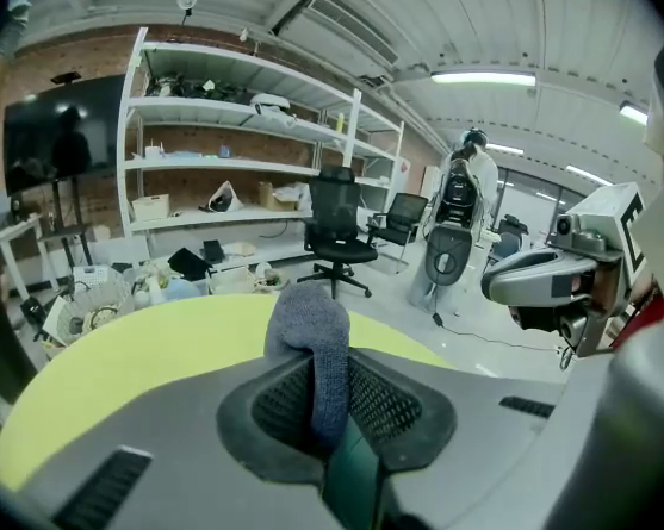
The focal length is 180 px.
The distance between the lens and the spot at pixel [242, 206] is 1.625 metres.
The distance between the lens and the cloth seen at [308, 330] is 0.089 metres.
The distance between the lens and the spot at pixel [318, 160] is 2.348 metres.
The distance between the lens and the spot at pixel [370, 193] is 3.062 metres.
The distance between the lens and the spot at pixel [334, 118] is 2.219 metres.
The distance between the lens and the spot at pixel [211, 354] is 0.201 metres.
